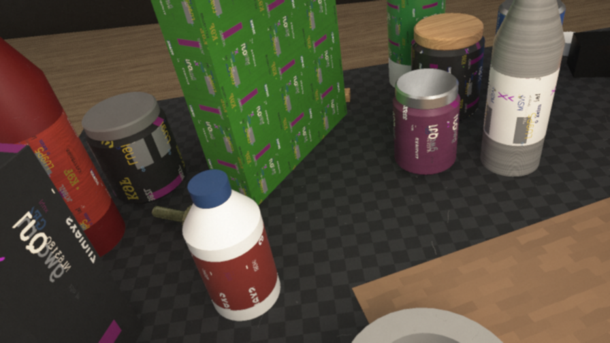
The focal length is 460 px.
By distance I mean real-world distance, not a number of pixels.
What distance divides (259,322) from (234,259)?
0.08m

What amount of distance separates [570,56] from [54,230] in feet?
2.15

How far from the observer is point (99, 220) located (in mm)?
466

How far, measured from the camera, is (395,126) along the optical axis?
491 mm

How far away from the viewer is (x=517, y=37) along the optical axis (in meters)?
0.40

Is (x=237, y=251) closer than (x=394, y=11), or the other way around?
(x=237, y=251)

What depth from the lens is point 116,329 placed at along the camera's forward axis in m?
0.37

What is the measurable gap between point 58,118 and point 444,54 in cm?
40.3

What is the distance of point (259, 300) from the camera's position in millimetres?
386

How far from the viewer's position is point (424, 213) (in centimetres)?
46.3

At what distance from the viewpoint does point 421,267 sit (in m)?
0.41

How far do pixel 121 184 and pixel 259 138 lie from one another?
0.17 metres

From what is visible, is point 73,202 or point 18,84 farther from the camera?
point 73,202

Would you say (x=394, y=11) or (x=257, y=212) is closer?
(x=257, y=212)

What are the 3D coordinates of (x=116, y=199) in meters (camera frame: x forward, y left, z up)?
(0.556, 0.227, -0.033)

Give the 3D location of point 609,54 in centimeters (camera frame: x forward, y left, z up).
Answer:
(59.0, -39.0, 15.0)

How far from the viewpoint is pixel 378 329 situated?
31.5cm

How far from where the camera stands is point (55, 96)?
1.361 feet

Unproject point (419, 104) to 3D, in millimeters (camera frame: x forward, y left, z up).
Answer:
(452, -112, 66)

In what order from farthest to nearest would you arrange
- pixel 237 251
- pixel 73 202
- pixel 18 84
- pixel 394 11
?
1. pixel 394 11
2. pixel 73 202
3. pixel 18 84
4. pixel 237 251

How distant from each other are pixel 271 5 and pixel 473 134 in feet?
0.93

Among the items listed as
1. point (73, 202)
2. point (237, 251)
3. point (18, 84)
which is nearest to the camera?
point (237, 251)

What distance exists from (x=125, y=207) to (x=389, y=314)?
35.0cm
